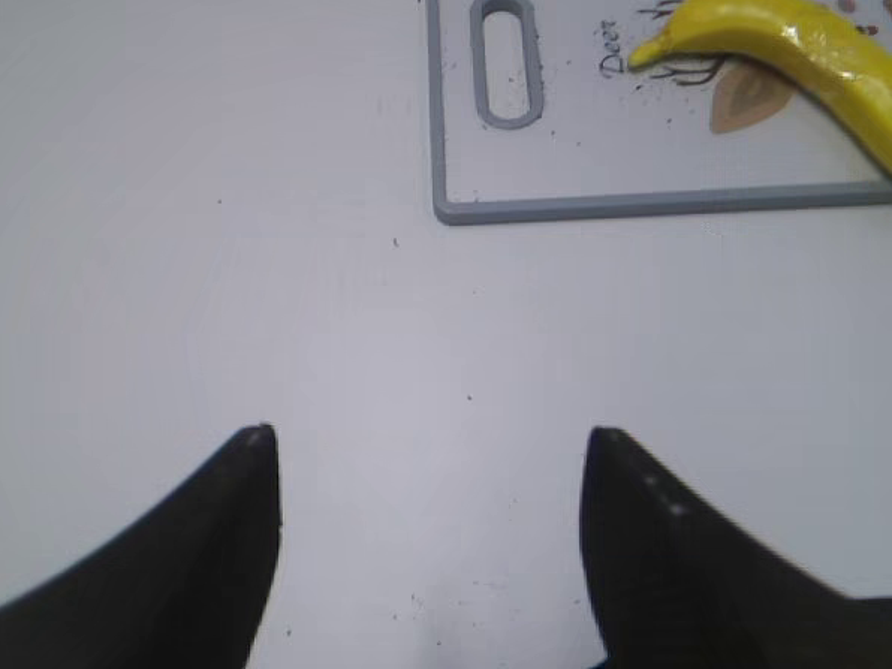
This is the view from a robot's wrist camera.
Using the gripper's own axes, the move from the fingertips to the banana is 8 inches right, 2 inches up and 13 inches forward.
